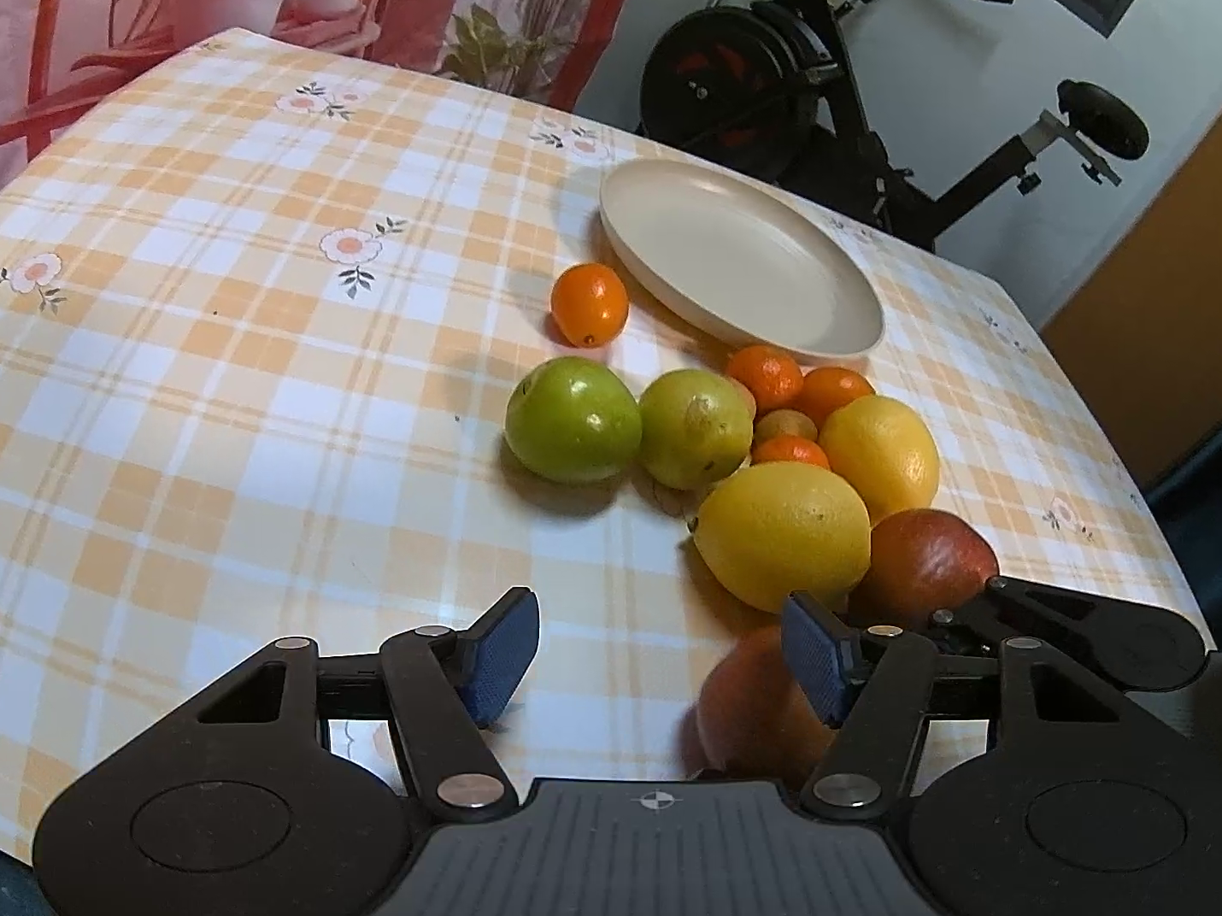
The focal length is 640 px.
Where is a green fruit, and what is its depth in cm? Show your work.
Position in the image: (574, 425)
Opposite edges: (526, 377), (620, 471)
Apparent span = √((620 - 526)² + (471 - 377)²) = 133 px
Physical span ≈ 4.6 cm
Depth = focal length · physical span / apparent span = 640 · 4.6 / 133 = 22.1 cm
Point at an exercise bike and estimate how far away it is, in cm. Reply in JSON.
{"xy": [736, 83], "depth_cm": 126.0}
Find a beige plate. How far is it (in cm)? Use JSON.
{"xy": [712, 244], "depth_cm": 39.6}
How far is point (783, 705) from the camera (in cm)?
15.4
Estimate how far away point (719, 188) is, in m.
0.428
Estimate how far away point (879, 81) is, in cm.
131.9
